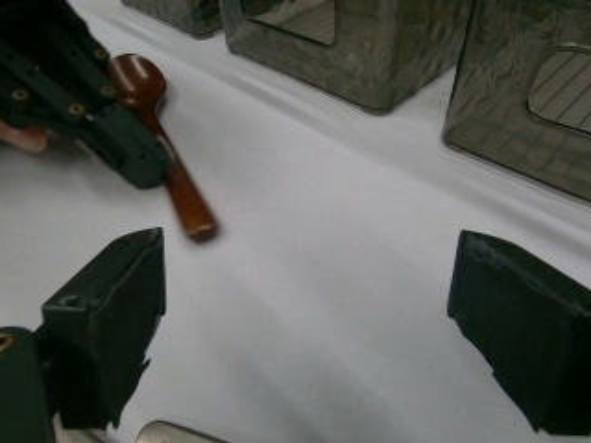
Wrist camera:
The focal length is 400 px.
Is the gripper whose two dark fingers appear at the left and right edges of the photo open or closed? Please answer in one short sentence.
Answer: The gripper is open.
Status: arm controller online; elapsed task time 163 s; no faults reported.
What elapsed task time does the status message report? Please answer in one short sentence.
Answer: The reported elapsed task time is 163 s.
is point x=139, y=52 more distant from the lens than point x=313, y=233
Return JSON.
Answer: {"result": true}
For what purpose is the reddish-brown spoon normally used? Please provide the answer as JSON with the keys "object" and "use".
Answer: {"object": "spoon", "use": "scooping, stirring or eating food"}
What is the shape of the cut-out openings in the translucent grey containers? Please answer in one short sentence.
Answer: The openings are rectangular with rounded corners.
